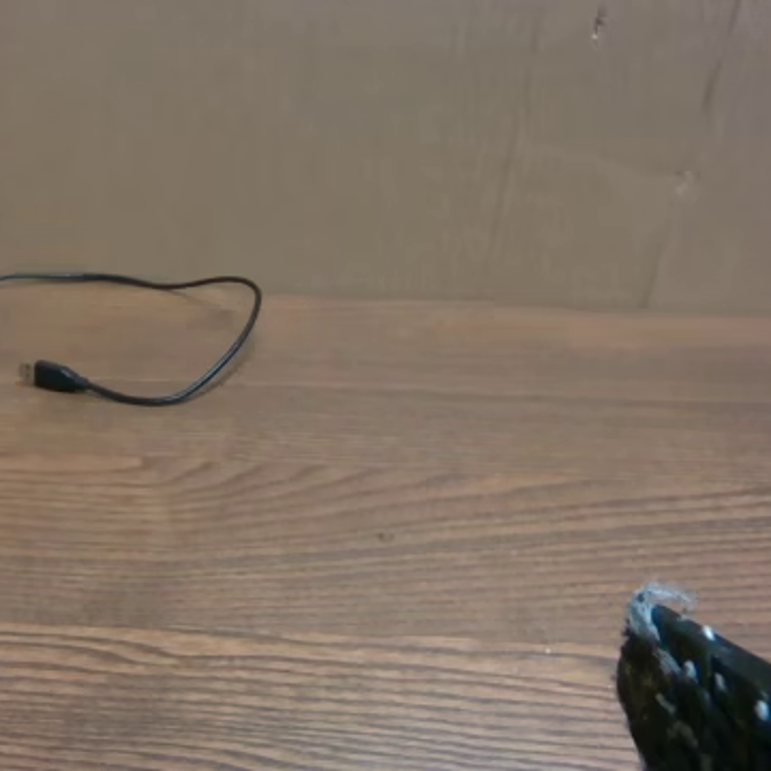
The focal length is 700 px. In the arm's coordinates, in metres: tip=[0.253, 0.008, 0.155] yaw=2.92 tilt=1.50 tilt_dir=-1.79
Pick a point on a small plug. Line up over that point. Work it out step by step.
Small plug: pixel (43, 373)
Going straight down, the gripper lands: below the image
Error right in the image ≈ -0.160 m
Error up in the image ≈ 0.339 m
Image right, in the arm's axes = (cos(yaw), sin(yaw)) = (cos(2.92), sin(2.92)) = (-0.976, 0.220)
Image up, in the arm's axes = (-sin(yaw), cos(yaw)) = (-0.220, -0.976)
Move = error right · image right + error up · image up = -0.160 · (-0.976, 0.220) + 0.339 · (-0.220, -0.976) = (0.082, -0.366) m
Goal = tip + move = (0.253, 0.008) + (0.082, -0.366) = (0.335, -0.358) m
Length of the move = √(0.082² + (-0.366)²) = 0.375 m
Already lined up (within 0.02 m)? 0.375 ≥ 0.02, so no
